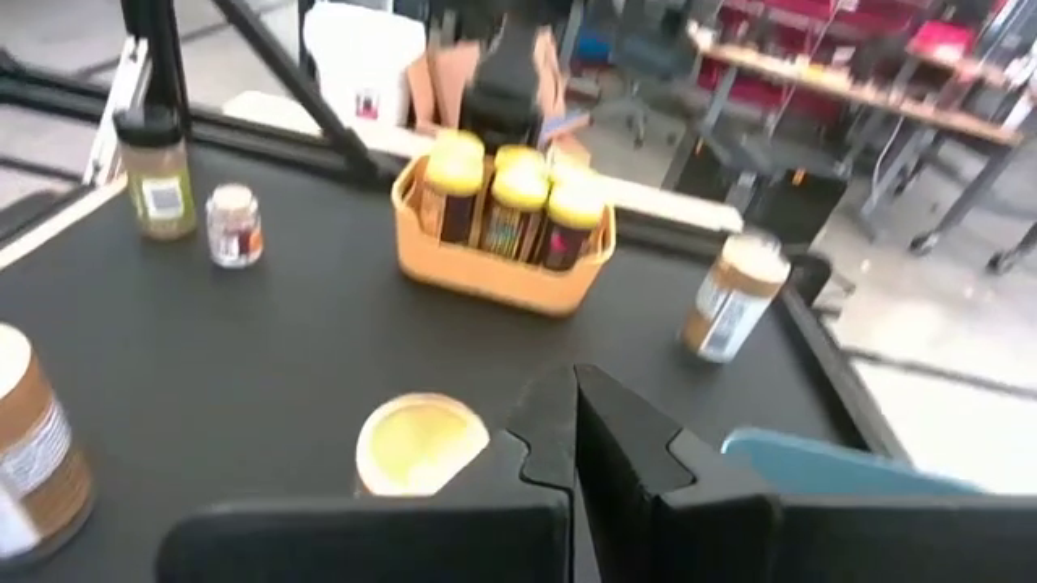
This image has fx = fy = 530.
A person facing toward the camera: which side of the jar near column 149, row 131 is the tan lid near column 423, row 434 on for them, left or right?
Answer:
left
If the robot grabbed the jar when it meant to grab the tan lid, did it err to the right or left?
Answer:
left
Would the jar need a longer hook than the tan lid to pull it in to the camera?
Answer:
yes
Suppose the photo is turned upside down. Does the jar end up nearer the top than the tan lid?
Answer:
no
